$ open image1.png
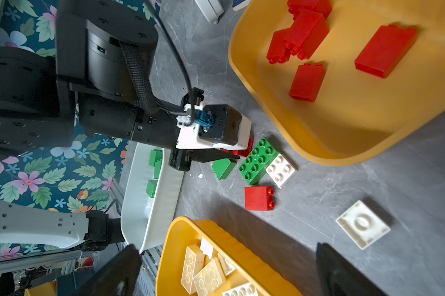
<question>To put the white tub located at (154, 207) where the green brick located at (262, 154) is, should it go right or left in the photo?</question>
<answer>right</answer>
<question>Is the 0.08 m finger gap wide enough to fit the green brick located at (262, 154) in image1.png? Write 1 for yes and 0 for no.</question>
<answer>1</answer>
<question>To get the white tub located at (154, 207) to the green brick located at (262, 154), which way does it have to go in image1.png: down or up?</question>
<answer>up</answer>
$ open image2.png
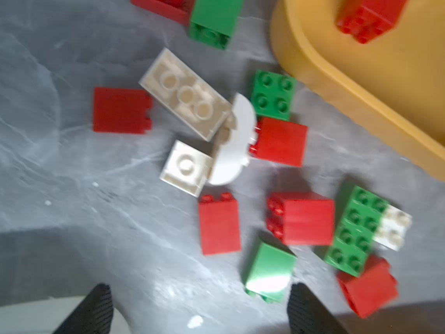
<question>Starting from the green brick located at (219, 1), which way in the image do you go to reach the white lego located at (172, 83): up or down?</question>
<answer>down</answer>
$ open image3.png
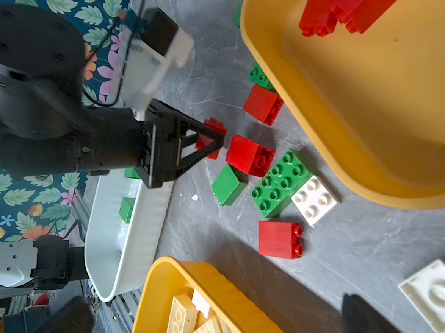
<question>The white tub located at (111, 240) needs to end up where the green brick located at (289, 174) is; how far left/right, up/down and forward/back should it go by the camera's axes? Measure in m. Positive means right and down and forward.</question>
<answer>(0.274, -0.136, -0.264)</answer>
